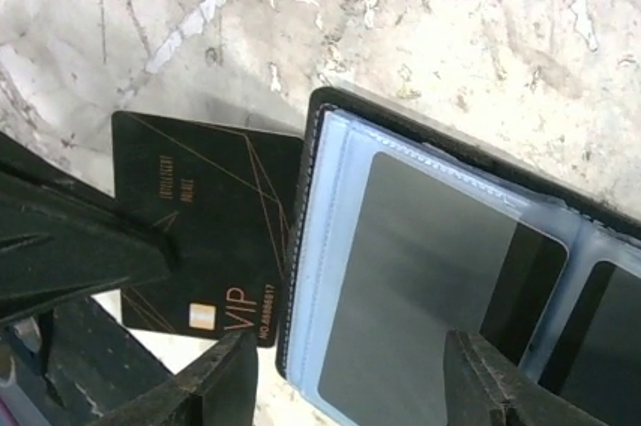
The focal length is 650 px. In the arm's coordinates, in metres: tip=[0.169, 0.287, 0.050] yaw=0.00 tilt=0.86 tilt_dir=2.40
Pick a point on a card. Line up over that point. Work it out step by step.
Card: at (206, 176)
Where the gripper would land: (425, 306)
Gap right in the picture ≈ -0.069 m
Gap up in the picture ≈ 0.028 m
Picture right, in the arm's axes = (cos(yaw), sin(yaw)) = (cos(0.00), sin(0.00)) = (1.000, 0.000)
Picture up, in the arm's axes = (-sin(yaw), cos(yaw)) = (0.000, 1.000)
Move = gap right * picture right + gap up * picture up = -0.069 * (1.000, 0.000) + 0.028 * (0.000, 1.000) = (-0.069, 0.028) m
New position = tip + move = (0.169, 0.287) + (-0.069, 0.028) = (0.100, 0.315) m
Distance to move = sqrt((-0.069)^2 + 0.028^2) = 0.074 m
Lined up already (within 0.02 m)? 0.074 >= 0.02, so no
